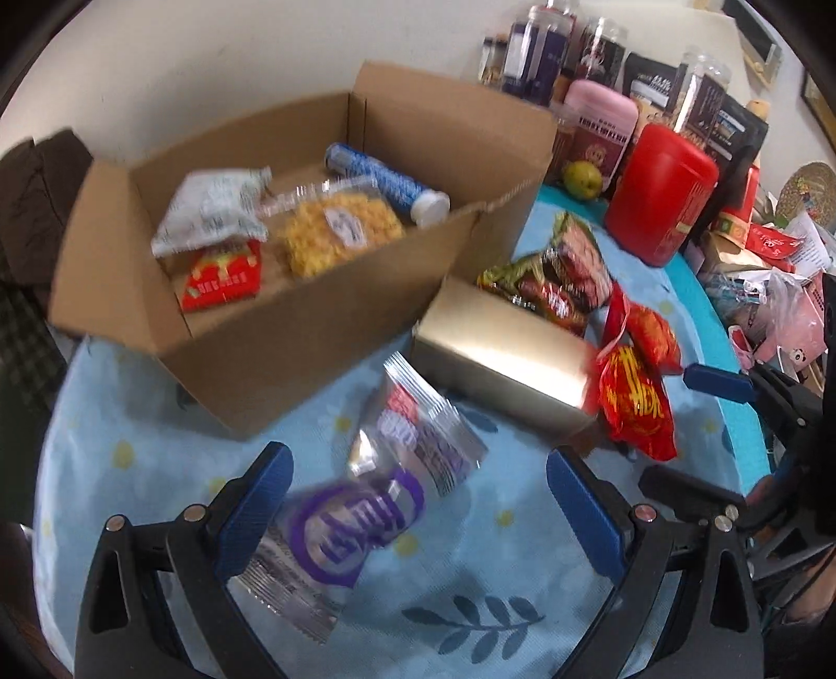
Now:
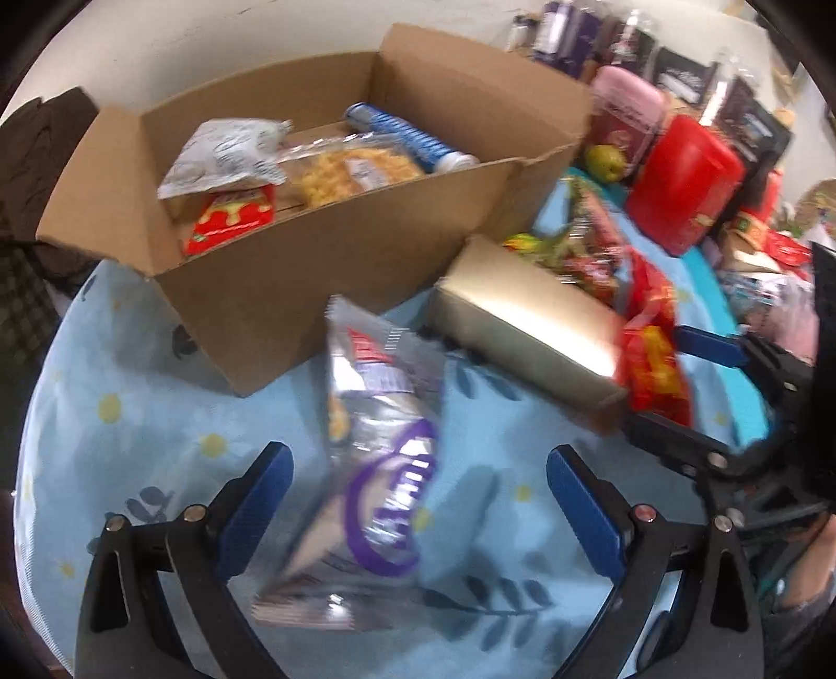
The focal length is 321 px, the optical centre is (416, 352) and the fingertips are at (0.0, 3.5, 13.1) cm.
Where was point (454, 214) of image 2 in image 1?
[427, 262]
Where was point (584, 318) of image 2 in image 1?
[555, 351]
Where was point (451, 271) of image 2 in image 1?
[427, 315]
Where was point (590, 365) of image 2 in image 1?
[562, 398]
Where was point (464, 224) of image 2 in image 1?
[437, 269]
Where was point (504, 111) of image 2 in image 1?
[475, 147]
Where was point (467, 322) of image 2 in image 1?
[444, 363]
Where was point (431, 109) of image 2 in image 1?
[405, 149]
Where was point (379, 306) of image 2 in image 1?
[361, 353]
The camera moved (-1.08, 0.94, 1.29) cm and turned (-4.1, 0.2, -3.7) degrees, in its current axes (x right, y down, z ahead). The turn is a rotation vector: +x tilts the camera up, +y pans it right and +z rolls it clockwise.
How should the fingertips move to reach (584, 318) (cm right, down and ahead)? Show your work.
Same point in image 1: (555, 351)
Lens distortion: too large to triangulate
Estimated depth ≈ 14.1 cm
Right of the camera ≈ 8.2 cm
Down from the camera ≈ -1.7 cm
Offset = (right, down, depth) − fingertips = (8.2, -1.7, 14.1) − (0.0, 3.5, 13.1) = (8.2, -5.2, 1.0) cm
Would closing now pinch that exact spot? no
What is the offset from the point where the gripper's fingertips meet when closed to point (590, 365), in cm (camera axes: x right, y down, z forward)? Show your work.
Same point in image 1: (562, 398)
Lens distortion: too large to triangulate
Estimated depth ≈ 12.9 cm
Right of the camera ≈ 7.8 cm
Down from the camera ≈ 0.6 cm
Offset = (right, down, depth) − fingertips = (7.8, 0.6, 12.9) − (0.0, 3.5, 13.1) = (7.8, -2.9, -0.2) cm
Would closing now pinch that exact spot? no
